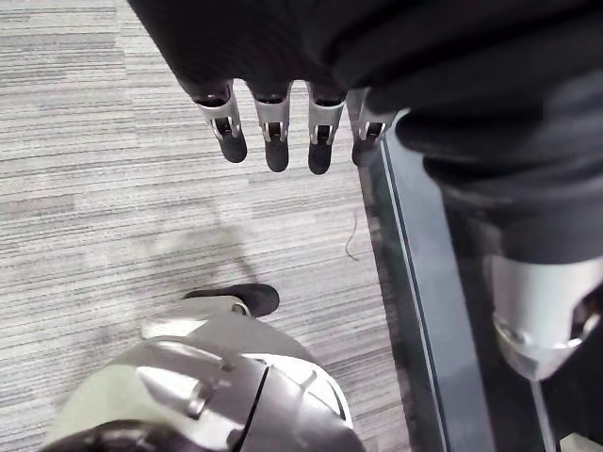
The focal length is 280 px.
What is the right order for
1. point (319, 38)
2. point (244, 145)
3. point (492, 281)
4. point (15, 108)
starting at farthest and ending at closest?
1. point (15, 108)
2. point (244, 145)
3. point (492, 281)
4. point (319, 38)

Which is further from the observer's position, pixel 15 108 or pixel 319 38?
pixel 15 108

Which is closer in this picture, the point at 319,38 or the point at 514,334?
the point at 319,38

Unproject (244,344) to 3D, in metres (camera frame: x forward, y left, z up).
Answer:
(0.168, 0.039, -0.064)

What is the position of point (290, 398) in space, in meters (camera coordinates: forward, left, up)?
(0.139, 0.009, -0.080)

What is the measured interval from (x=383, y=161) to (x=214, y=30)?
50.5 cm

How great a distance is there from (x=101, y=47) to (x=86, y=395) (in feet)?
2.209

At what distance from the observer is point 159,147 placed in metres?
0.562

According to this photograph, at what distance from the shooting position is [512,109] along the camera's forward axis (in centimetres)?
5.3

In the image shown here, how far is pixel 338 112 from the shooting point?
0.440ft

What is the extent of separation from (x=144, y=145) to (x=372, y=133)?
0.561m

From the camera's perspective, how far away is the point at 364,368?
61.8cm

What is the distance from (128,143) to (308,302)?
0.473 metres

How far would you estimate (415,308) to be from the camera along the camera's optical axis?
0.530 metres

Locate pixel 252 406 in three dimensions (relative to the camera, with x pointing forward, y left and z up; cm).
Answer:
(12.8, 2.5, -7.7)

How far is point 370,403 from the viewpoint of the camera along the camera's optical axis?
611 mm

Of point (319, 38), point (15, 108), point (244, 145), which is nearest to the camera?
point (319, 38)

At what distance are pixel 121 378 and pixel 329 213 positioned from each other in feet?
1.772

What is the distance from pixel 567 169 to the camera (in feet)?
0.181

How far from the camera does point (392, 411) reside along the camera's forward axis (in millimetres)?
620

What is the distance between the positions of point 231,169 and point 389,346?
0.516m

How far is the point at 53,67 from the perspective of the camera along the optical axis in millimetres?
526
